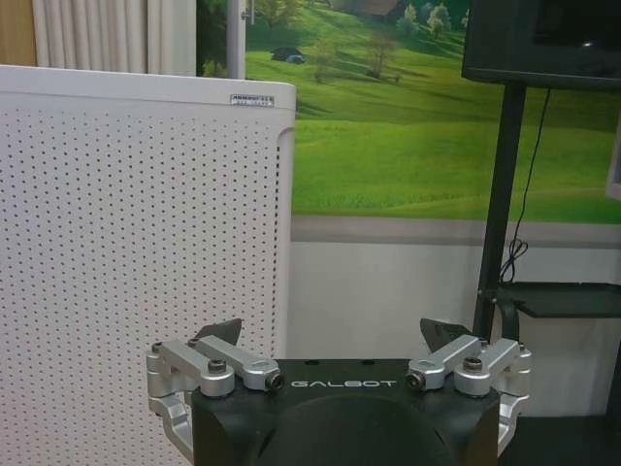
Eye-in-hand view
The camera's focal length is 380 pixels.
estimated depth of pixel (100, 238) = 629 mm
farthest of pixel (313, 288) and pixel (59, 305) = Pixel (313, 288)
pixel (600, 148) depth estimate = 1190 mm
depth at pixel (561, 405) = 1361 mm
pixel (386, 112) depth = 1130 mm
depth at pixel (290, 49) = 1080 mm
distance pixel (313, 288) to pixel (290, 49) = 715 mm
